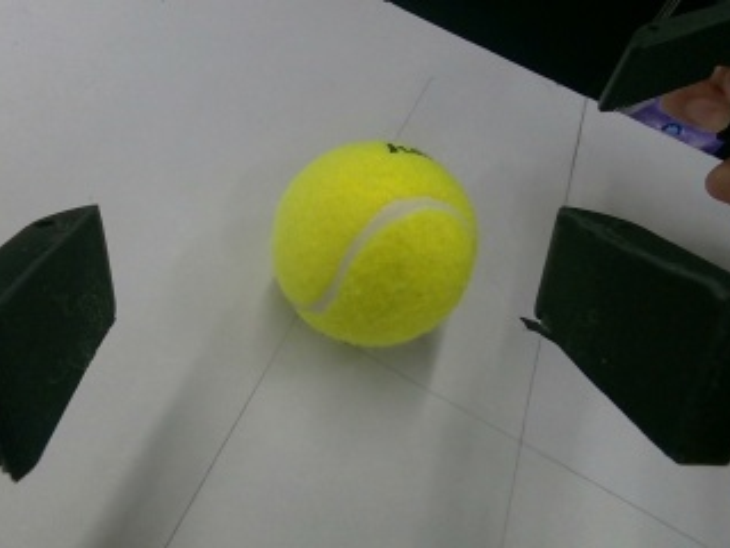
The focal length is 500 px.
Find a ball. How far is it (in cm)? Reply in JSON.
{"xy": [375, 243], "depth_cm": 13.4}
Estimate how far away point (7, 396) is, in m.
0.07
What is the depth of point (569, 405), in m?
0.19
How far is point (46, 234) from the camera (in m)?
0.08
